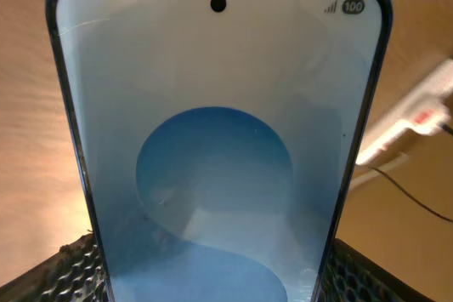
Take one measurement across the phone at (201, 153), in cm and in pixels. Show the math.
True span: about 7.6 cm
Endpoints: (76, 153), (356, 153)
Apparent span = 356 - 76 = 280 px
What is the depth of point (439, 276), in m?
0.688
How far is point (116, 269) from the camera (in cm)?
9.1
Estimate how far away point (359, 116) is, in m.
0.070
